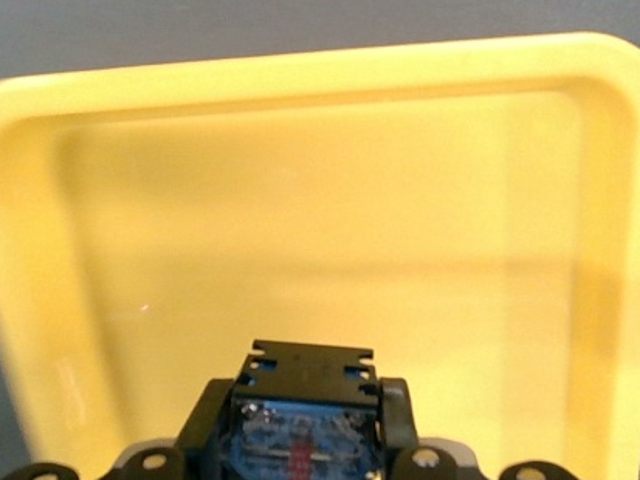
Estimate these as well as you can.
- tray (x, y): (298, 92)
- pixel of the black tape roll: no black tape roll in this image
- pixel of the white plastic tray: not in this picture
